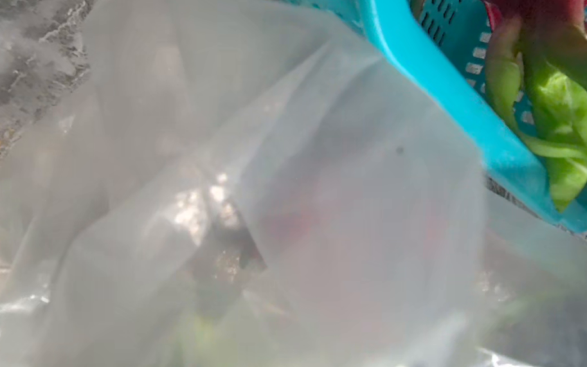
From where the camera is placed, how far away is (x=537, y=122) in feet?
0.745

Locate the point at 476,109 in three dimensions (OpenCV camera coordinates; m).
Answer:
(0.058, -0.024, 0.160)

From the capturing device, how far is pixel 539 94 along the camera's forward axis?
220 millimetres

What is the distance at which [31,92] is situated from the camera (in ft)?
0.483

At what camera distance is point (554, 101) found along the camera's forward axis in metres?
0.219

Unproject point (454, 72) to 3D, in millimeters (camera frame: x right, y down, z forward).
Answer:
(47, -32, 146)

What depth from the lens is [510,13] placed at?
237 millimetres

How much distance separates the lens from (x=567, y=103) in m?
0.219

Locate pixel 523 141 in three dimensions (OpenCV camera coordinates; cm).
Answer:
(9.2, -1.8, 20.9)

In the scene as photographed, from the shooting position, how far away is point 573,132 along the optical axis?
0.222 metres

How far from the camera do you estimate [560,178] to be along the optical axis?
22.1 centimetres

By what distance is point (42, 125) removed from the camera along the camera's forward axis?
0.154 m
